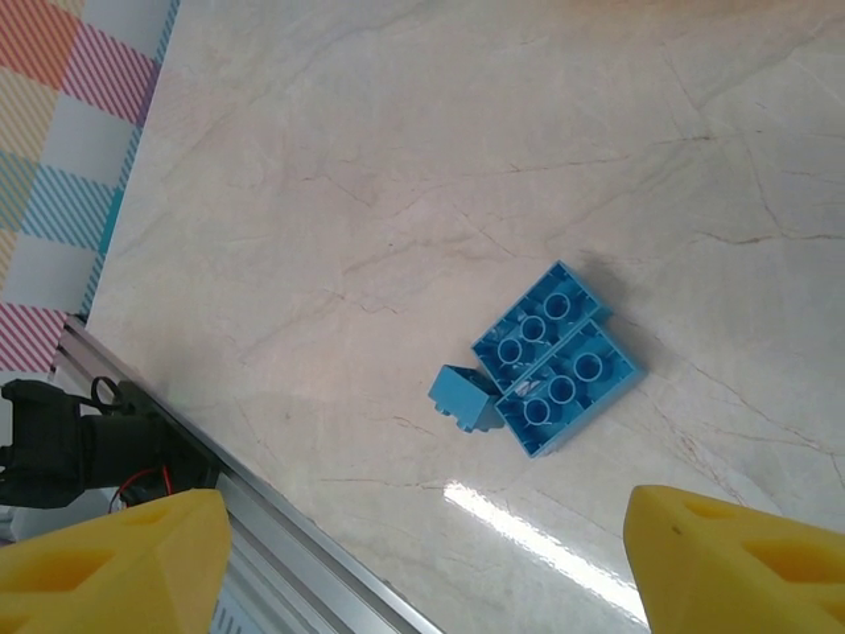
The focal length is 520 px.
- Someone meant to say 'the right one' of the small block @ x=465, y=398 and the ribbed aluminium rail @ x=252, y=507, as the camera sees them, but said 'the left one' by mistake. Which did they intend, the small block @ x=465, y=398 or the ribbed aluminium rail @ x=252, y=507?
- The small block
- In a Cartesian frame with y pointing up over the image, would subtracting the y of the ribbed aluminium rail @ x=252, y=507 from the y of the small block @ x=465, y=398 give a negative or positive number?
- Positive
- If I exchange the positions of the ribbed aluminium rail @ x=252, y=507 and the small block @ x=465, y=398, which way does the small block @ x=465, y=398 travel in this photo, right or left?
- Left
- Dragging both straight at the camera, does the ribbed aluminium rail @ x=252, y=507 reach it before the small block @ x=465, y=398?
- No
